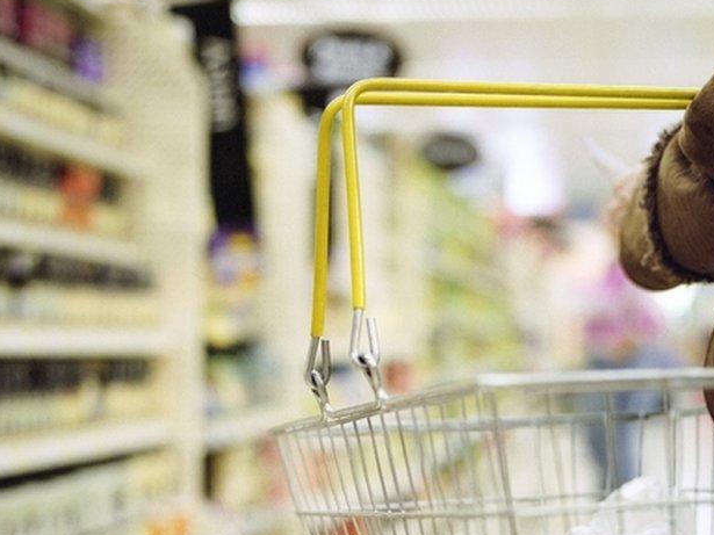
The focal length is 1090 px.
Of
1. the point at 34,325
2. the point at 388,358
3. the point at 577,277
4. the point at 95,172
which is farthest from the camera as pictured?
the point at 577,277

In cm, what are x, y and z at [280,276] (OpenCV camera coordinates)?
(-31, 4, 442)

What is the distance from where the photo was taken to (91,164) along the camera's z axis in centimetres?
344

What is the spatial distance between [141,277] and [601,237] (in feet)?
41.5

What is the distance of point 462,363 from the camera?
839 cm

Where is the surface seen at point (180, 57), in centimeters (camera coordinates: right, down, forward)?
(-61, -73, 386)

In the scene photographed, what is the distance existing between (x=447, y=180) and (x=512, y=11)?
2.79m

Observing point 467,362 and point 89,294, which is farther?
point 467,362

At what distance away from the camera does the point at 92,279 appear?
342 cm

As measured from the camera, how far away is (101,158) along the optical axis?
3.36m

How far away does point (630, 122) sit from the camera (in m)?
8.75

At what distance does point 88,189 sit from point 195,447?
954mm

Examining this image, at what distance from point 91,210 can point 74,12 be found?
66 cm

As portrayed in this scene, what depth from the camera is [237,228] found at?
12.5ft

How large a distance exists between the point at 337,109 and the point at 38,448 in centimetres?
222

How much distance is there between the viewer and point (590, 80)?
755cm

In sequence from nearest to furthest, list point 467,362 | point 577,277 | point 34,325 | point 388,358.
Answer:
point 34,325 → point 388,358 → point 467,362 → point 577,277

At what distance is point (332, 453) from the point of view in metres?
0.81

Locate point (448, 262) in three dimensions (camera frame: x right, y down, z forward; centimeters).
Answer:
(67, -3, 790)

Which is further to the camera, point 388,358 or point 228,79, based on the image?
point 388,358

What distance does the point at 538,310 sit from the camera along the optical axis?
14.5 metres

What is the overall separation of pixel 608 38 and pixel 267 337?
122 inches

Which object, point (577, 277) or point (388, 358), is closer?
point (388, 358)
